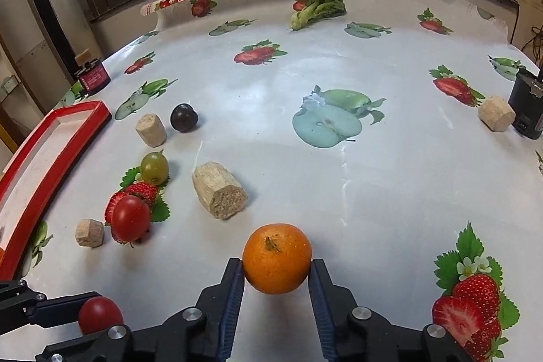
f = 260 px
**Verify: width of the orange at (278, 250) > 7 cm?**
no

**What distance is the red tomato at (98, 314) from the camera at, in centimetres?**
The red tomato at (98, 314) sits about 11.5 cm away.

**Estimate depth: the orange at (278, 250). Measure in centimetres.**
That's 11.1 cm.

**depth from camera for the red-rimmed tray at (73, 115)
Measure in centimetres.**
Roughly 31.4 cm.

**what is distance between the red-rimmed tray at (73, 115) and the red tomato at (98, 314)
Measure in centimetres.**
My estimate is 37.4 cm.

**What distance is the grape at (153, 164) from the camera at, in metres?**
Depth: 0.188 m.

